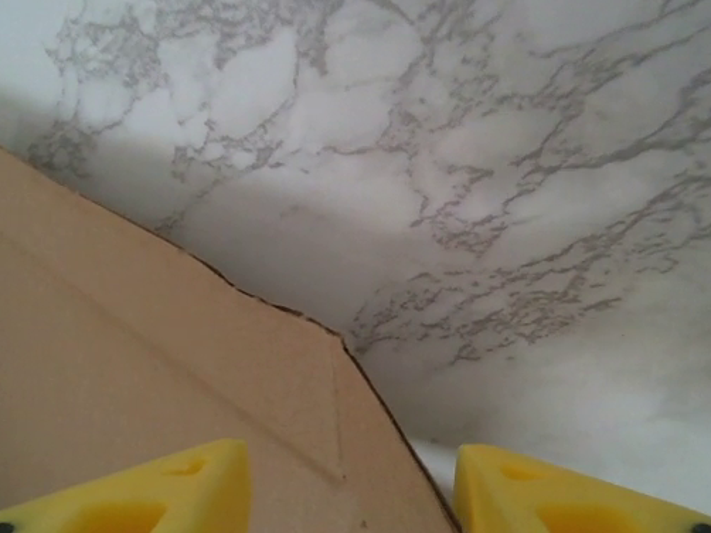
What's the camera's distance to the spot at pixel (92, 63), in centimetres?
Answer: 21.2 centimetres.
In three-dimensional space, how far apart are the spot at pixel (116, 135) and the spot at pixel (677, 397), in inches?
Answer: Estimated: 7.8 inches.
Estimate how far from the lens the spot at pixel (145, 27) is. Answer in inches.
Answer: It's 7.4 inches away.
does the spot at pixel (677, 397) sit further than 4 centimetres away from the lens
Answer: yes
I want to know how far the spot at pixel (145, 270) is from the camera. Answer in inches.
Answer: 7.6 inches from the camera.
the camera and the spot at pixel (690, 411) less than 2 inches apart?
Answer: no
